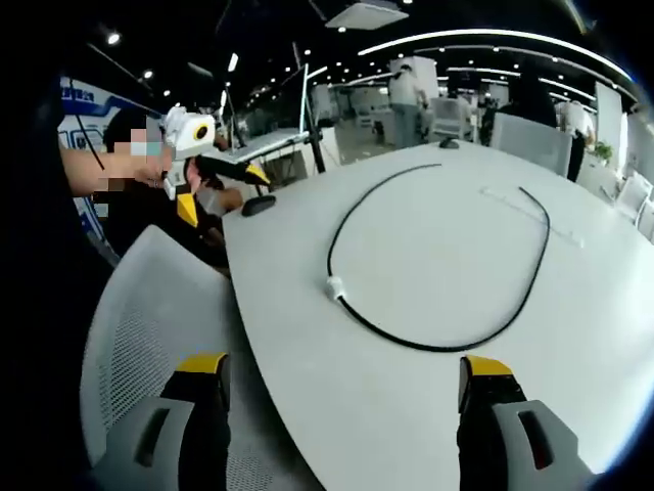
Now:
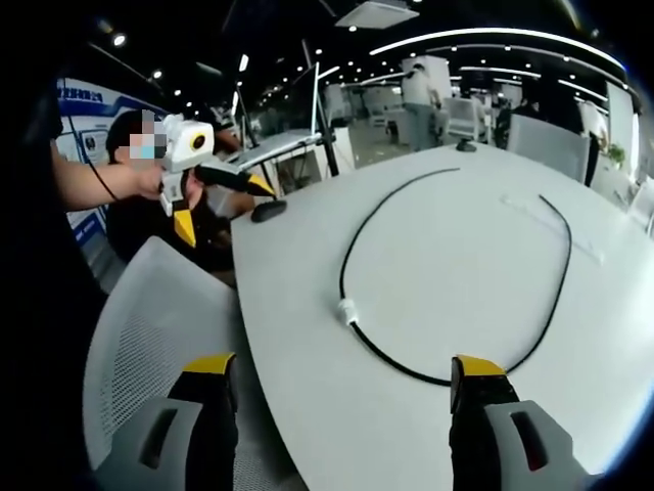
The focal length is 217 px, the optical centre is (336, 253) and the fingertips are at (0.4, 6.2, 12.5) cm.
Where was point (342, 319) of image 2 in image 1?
[330, 294]
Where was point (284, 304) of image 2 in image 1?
[277, 286]
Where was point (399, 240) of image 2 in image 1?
[382, 226]
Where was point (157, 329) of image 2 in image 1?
[154, 320]
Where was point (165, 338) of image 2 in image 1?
[161, 329]
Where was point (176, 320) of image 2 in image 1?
[173, 311]
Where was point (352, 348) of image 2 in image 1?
[340, 320]
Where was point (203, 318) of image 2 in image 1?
[200, 308]
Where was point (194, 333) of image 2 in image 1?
[192, 322]
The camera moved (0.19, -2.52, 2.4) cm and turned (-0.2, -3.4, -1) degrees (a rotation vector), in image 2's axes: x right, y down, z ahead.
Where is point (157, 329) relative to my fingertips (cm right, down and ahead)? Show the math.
In image 1: (154, 320)
Lens distortion: too large to triangulate
Depth ~ 18.8 cm
Right of the camera ~ -22.3 cm
Down from the camera ~ 9.5 cm
Offset = (right, down, depth) - fingertips = (-22.3, 9.5, 18.8) - (0.4, 6.2, 12.5) = (-22.7, 3.3, 6.3) cm
If I closed now, would that point be between the fingertips? no
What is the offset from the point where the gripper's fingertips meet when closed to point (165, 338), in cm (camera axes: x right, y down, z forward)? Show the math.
In image 1: (161, 329)
Lens distortion: too large to triangulate
Depth ~ 19.0 cm
Right of the camera ~ -21.3 cm
Down from the camera ~ 10.5 cm
Offset = (right, down, depth) - fingertips = (-21.3, 10.5, 19.0) - (0.4, 6.2, 12.5) = (-21.7, 4.3, 6.5) cm
If I closed now, would that point be between the fingertips? no
